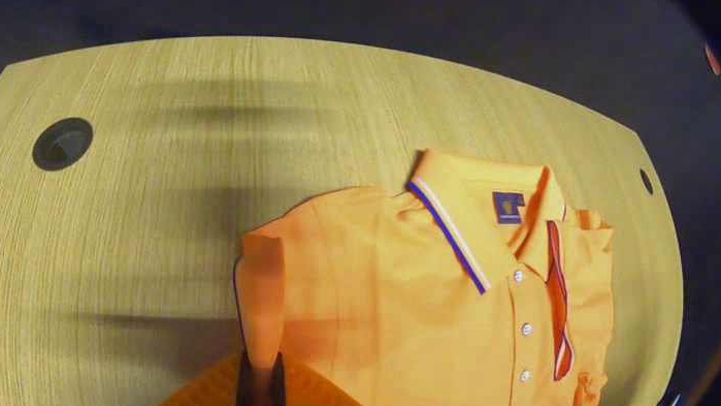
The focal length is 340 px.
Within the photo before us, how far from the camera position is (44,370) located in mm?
112

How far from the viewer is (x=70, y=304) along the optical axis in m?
0.14

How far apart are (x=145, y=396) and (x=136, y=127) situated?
0.767 feet

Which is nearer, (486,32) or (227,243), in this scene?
(227,243)

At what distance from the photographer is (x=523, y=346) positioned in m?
0.23

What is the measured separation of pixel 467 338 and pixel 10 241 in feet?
1.17

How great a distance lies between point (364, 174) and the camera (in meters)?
0.27

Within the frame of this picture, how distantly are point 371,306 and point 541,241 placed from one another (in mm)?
177

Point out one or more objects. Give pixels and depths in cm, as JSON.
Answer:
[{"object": "shirt", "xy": [425, 329], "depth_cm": 21.2}, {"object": "bench", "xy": [96, 256], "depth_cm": 16.4}]

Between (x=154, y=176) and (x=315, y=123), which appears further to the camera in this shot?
(x=315, y=123)

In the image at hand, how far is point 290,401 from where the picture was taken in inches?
3.65

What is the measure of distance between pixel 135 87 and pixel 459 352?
0.37m

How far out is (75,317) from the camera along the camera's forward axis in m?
0.14

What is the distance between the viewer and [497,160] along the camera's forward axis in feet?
1.07

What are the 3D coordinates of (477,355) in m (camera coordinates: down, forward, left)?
(0.123, 0.214, -0.097)

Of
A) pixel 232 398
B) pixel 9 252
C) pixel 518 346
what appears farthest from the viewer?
pixel 518 346

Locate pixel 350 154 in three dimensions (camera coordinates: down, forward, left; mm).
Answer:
(-45, 270, 7)

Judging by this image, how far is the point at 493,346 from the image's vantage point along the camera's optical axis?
8.71 inches
